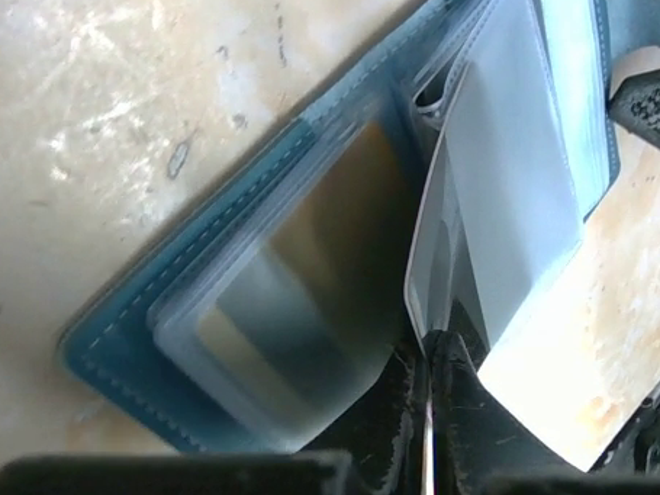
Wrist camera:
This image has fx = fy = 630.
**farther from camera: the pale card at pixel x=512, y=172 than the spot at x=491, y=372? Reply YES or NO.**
NO

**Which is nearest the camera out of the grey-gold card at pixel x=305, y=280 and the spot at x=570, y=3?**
The grey-gold card at pixel x=305, y=280

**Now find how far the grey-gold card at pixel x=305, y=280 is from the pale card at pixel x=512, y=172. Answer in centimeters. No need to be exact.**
Around 6 cm

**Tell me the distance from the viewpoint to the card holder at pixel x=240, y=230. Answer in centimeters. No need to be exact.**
Around 11 cm

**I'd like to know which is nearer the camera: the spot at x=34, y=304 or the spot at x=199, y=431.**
The spot at x=34, y=304

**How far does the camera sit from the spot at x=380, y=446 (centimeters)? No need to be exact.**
Around 8 cm

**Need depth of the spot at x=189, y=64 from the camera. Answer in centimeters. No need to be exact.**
Around 10 cm

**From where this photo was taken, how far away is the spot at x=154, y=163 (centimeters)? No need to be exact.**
Around 10 cm

